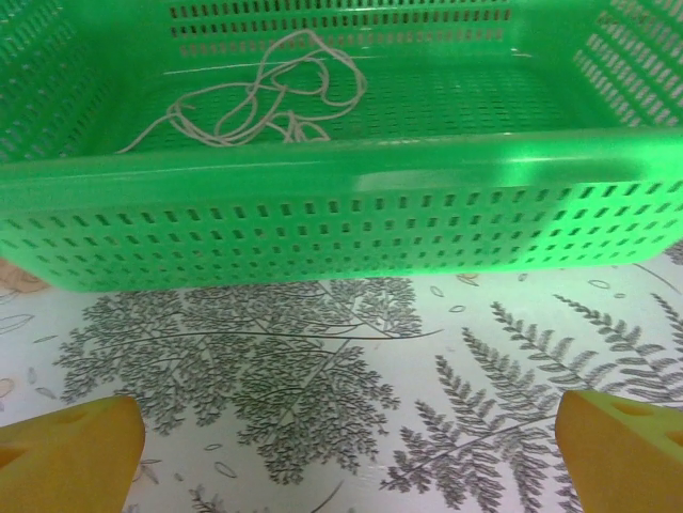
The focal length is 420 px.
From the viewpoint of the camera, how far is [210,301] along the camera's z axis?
191mm

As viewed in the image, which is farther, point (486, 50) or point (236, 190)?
point (486, 50)

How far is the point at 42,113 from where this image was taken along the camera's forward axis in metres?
0.217

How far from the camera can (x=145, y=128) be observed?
266 mm

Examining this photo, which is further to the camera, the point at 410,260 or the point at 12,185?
the point at 410,260

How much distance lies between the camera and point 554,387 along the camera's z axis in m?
0.161

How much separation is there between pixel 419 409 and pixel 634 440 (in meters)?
0.093

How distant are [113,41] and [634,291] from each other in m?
0.343

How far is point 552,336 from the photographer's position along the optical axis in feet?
0.574

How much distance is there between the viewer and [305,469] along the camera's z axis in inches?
5.74

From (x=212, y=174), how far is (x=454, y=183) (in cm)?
6.2

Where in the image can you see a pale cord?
[267, 91]

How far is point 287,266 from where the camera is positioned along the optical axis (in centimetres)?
17.6

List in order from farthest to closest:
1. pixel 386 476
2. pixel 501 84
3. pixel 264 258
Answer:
pixel 501 84
pixel 264 258
pixel 386 476

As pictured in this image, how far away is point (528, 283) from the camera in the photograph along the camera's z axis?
0.192 meters

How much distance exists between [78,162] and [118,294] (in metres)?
0.108

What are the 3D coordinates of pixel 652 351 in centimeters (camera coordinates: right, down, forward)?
(12.6, 3.9, 16.9)

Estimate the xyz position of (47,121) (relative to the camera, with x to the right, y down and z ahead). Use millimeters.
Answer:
(-159, -72, 221)
